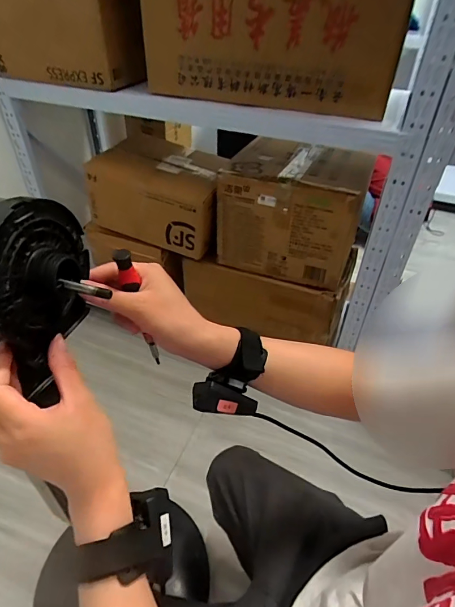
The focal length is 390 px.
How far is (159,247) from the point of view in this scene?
122.5 cm

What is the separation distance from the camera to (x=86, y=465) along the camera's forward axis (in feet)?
0.964

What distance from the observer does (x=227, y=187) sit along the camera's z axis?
106.6 cm

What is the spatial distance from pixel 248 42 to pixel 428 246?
1816mm

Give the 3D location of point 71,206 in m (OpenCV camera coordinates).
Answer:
(-0.561, -0.347, 1.404)

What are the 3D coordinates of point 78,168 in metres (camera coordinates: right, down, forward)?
(-0.525, -0.476, 1.375)

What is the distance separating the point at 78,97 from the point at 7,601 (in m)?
1.293

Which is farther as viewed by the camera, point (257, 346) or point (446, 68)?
point (446, 68)

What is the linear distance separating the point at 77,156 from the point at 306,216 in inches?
32.45

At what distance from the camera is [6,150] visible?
4.044 ft

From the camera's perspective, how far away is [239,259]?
1.189 metres

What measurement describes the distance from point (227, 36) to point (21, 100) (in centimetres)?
66.9

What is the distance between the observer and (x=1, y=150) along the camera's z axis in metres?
1.228

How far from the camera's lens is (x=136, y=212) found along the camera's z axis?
3.826 ft

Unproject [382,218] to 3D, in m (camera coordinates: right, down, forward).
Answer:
(0.380, -0.207, 0.953)

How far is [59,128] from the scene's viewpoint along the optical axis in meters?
1.231

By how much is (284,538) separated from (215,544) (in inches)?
22.95

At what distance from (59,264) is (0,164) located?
3.949 ft

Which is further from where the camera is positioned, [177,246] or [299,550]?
[177,246]

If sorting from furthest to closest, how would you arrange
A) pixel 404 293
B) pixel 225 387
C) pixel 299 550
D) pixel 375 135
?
1. pixel 404 293
2. pixel 375 135
3. pixel 299 550
4. pixel 225 387

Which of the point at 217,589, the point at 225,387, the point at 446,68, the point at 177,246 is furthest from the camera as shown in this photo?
the point at 177,246

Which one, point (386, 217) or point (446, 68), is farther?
point (386, 217)

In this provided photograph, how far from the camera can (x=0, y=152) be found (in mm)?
1230
